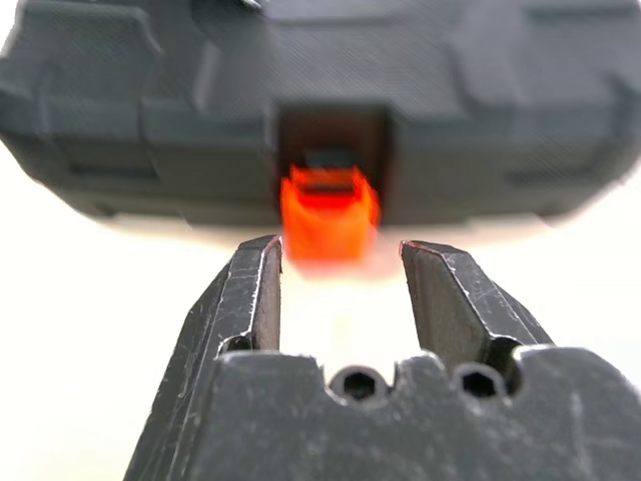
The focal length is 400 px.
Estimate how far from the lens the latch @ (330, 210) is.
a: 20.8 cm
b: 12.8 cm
b: 12.8 cm

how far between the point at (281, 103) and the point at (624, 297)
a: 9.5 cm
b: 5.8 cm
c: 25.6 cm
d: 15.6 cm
d: 15.6 cm

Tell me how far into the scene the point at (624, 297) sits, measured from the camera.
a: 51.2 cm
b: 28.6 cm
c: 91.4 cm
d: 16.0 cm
d: 16.0 cm

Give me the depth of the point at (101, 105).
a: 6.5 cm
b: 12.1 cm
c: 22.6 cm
b: 12.1 cm

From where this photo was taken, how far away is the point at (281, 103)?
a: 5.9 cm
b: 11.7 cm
b: 11.7 cm

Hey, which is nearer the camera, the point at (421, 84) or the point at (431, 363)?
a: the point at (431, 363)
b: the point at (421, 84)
a: the point at (431, 363)

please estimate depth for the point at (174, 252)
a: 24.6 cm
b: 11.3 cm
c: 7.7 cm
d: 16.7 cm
d: 16.7 cm

